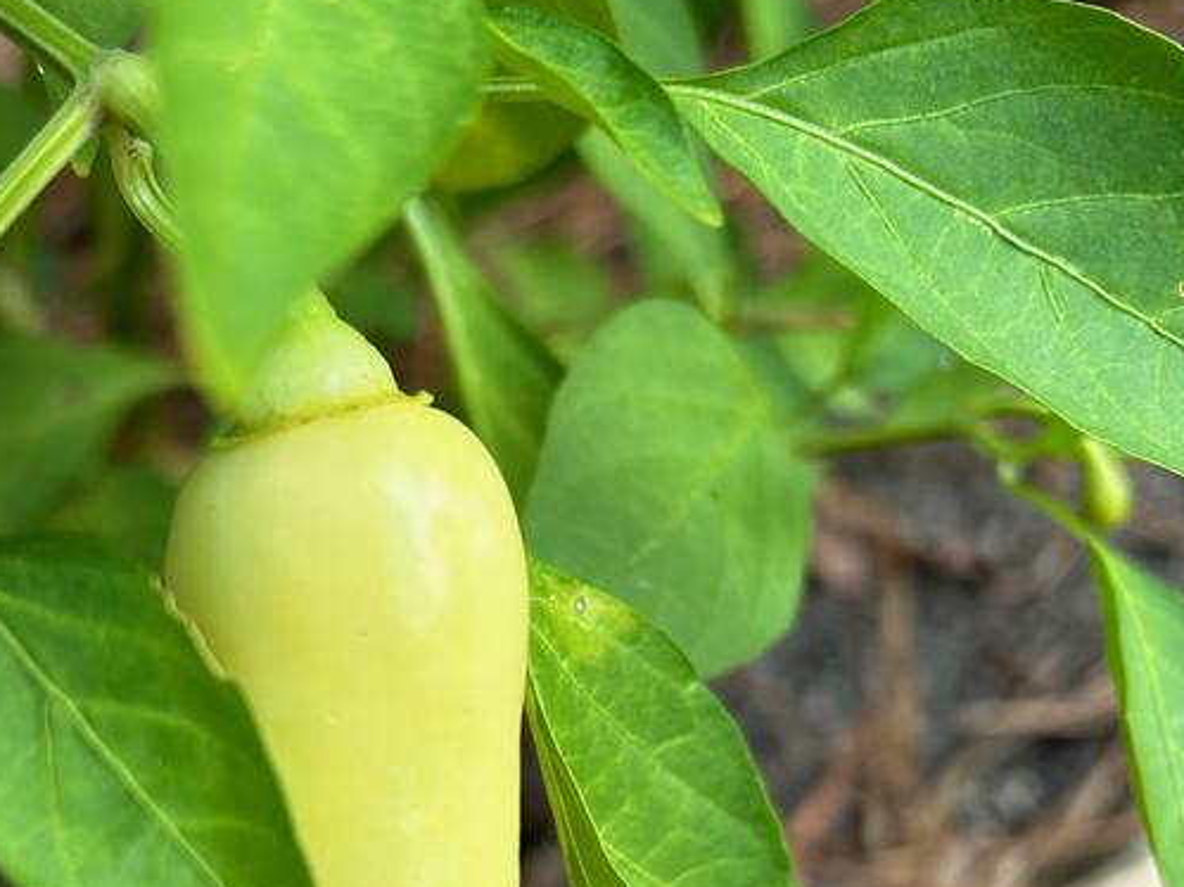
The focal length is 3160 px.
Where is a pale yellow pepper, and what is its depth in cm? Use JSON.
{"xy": [373, 662], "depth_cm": 25.5}
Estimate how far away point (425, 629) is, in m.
0.255
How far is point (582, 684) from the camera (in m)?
0.285
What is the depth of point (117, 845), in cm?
24.1
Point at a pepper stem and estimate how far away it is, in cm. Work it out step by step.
Position in the image: (316, 373)
Endpoints: (231, 413), (378, 349)
Apparent size = √((378 − 231)² + (413 − 349)²) = 160 px
True size ≈ 1.3 cm
Depth = focal length × true size ÷ apparent size = 3160 × 1.3 ÷ 160 = 25.7 cm
